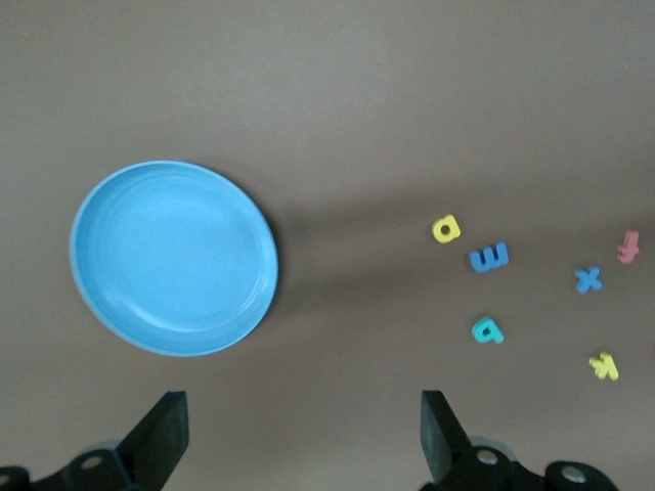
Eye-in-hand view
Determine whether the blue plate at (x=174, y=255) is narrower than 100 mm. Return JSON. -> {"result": false}
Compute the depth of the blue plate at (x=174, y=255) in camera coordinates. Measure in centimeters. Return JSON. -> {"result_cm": 39.9}
